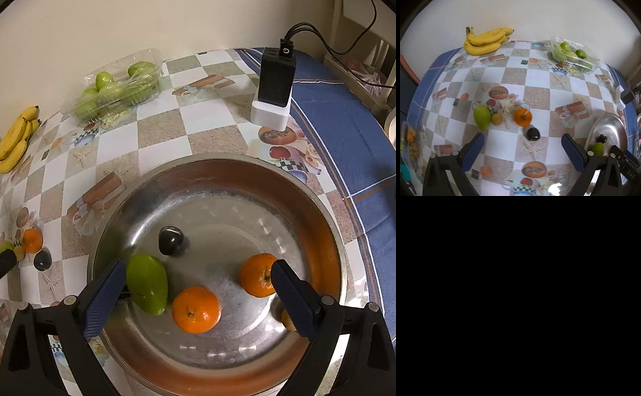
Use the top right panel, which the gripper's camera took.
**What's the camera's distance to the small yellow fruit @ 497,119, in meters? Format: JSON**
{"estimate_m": 0.184}

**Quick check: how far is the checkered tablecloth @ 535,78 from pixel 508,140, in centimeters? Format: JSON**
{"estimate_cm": 17.3}

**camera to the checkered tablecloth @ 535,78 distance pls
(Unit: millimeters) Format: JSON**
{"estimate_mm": 246}

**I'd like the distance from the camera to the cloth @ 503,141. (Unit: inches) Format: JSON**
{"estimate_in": 7.3}

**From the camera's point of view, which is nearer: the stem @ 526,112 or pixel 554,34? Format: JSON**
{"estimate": "stem @ 526,112"}

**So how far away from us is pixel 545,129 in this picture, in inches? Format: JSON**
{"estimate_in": 7.6}

